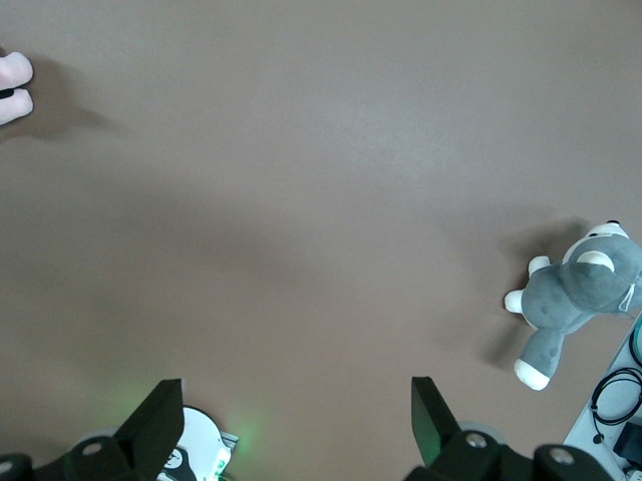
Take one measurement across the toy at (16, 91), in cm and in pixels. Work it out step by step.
Actual span ≈ 9.3 cm
Opposite edges: (16, 52), (16, 117)
Span in the image = 117 - 52 = 65 px
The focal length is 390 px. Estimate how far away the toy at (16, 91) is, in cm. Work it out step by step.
Distance from the camera = focal length · actual span / span in the image = 390 · 9.3 / 65 = 55.8 cm
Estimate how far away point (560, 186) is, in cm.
64.6
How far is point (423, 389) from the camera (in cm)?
13.5
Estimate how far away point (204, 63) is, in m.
0.60
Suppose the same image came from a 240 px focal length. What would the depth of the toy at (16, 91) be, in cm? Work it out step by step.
Distance from the camera = focal length · actual span / span in the image = 240 · 9.3 / 65 = 34.3 cm
